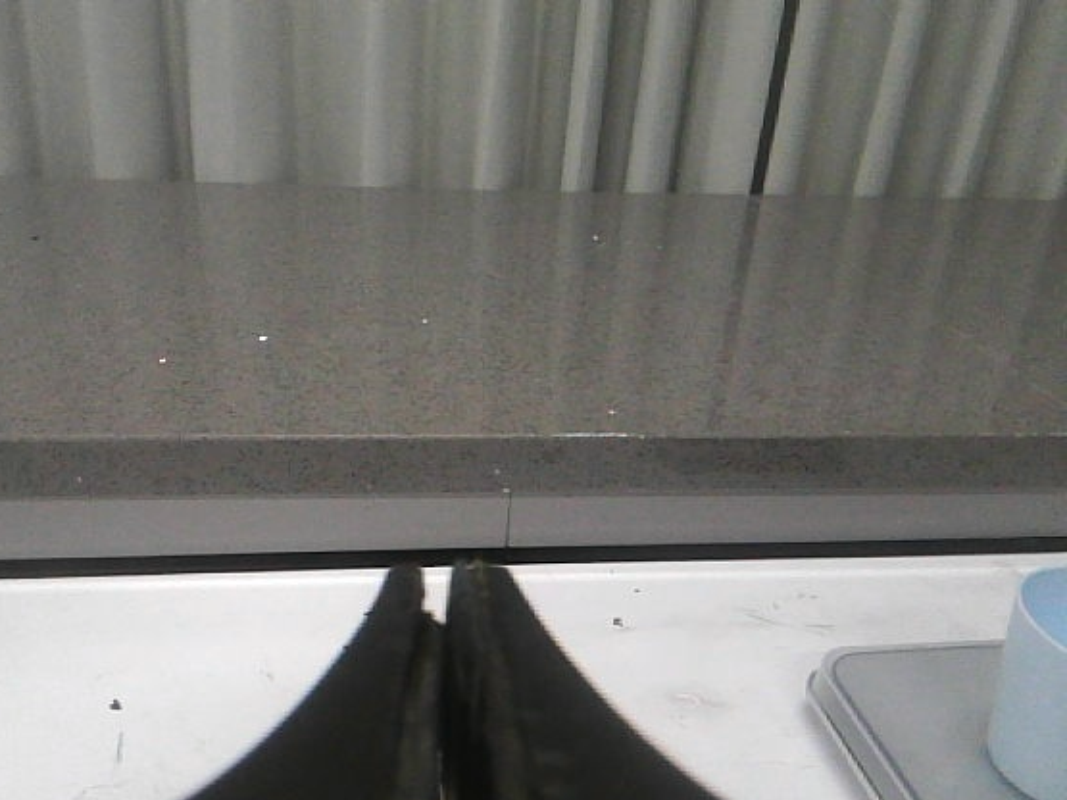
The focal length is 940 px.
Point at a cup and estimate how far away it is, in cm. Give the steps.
Location: (1033, 693)
Opposite edges: (1027, 575), (1027, 795)
Size in the image = 795 - 575 = 220 px
True size ≈ 9.2 cm
Depth = focal length * true size / size in the image = 940 * 9.2 / 220 = 39.3 cm
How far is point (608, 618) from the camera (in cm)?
55.8
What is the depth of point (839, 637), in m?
0.550
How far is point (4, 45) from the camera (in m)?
1.026
